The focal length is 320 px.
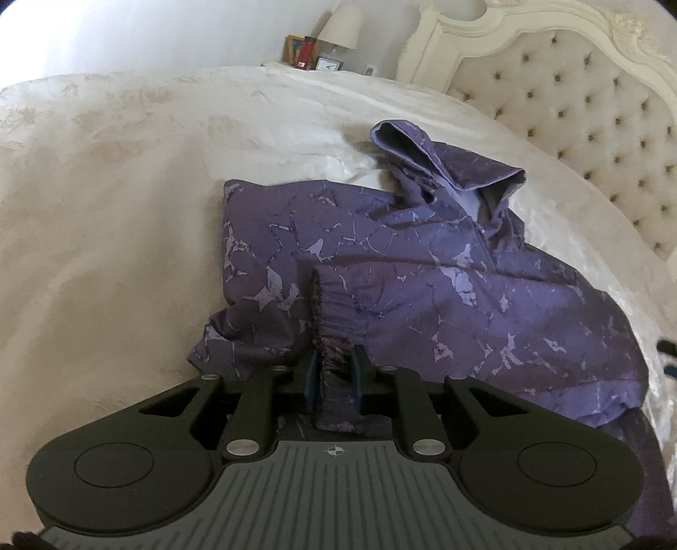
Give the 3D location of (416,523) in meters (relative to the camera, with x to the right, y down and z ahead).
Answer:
(0.014, 0.040, 0.041)

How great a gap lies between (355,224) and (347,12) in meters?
1.509

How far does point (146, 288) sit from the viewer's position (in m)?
0.139

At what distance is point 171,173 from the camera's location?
0.670ft

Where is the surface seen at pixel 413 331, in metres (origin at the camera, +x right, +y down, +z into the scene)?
(0.045, 0.026, 0.172)

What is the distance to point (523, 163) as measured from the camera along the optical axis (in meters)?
0.752

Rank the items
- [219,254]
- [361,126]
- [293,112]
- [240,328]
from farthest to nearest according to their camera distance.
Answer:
[361,126] > [293,112] > [219,254] > [240,328]

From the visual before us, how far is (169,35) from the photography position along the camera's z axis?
0.768 m

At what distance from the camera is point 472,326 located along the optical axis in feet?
0.624

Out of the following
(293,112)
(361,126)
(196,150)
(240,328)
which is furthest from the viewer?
(361,126)

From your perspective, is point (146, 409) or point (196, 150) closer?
point (146, 409)

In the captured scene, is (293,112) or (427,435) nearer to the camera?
(427,435)

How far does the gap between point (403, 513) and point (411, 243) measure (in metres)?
0.205

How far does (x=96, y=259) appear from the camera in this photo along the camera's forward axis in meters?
0.136

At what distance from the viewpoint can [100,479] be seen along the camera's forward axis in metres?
0.041

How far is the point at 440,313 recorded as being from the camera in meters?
0.186

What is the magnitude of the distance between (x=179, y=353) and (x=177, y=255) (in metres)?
0.061

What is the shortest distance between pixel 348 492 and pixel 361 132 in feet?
1.454

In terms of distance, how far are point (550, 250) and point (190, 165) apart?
458 mm

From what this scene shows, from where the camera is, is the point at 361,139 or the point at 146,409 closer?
the point at 146,409

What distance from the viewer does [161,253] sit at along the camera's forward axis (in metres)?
0.157

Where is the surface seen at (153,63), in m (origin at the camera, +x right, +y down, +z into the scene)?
(-0.660, -0.811, 0.805)

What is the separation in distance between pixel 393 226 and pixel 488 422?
198 millimetres
